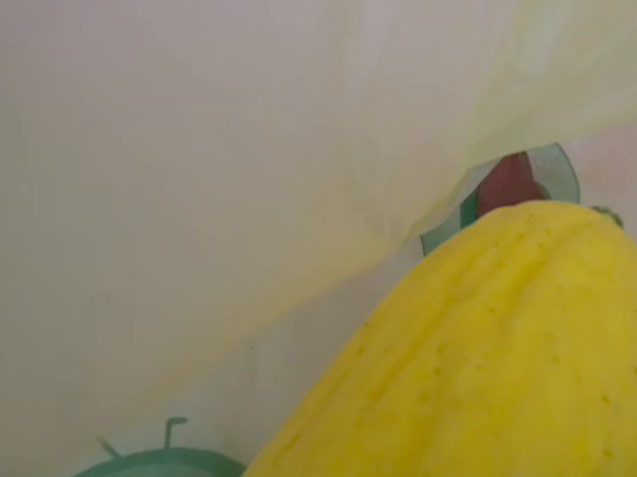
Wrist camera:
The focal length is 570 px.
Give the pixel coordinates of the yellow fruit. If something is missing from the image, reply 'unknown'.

<449, 426>

